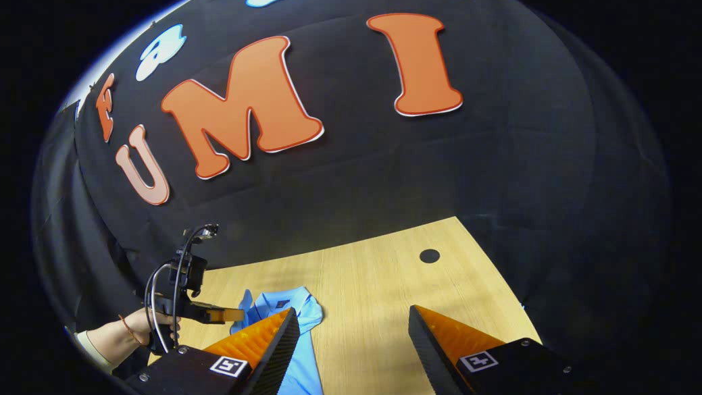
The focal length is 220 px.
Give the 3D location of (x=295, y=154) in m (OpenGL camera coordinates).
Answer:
(-0.126, 0.113, -0.481)

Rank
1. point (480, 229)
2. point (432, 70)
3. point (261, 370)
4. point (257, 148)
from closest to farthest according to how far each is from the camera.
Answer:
point (261, 370) → point (432, 70) → point (257, 148) → point (480, 229)

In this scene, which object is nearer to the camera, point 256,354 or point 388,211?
point 256,354

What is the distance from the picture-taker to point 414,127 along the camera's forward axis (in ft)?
1.475

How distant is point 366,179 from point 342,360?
0.469m

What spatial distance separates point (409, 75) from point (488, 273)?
526 mm

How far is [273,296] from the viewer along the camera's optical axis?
20.84 inches

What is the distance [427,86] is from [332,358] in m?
0.665

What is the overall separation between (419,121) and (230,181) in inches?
19.40

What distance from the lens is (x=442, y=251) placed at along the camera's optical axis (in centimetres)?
52.6

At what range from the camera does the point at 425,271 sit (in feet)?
1.581

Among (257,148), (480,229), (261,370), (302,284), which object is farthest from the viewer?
(480,229)

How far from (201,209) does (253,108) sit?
396 millimetres

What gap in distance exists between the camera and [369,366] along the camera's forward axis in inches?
11.11

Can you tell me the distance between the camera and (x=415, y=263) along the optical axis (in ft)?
1.695

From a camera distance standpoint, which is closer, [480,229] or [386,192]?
[386,192]

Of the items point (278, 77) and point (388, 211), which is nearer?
point (278, 77)

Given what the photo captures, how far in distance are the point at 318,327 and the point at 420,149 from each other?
1.723 ft

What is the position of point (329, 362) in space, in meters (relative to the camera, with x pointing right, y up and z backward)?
(-0.041, -0.364, -0.305)

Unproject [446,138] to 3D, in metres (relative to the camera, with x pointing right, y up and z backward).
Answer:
(0.226, 0.163, -0.464)

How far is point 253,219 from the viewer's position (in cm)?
59.4

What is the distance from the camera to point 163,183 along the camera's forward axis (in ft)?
1.596

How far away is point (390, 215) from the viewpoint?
61.5 cm
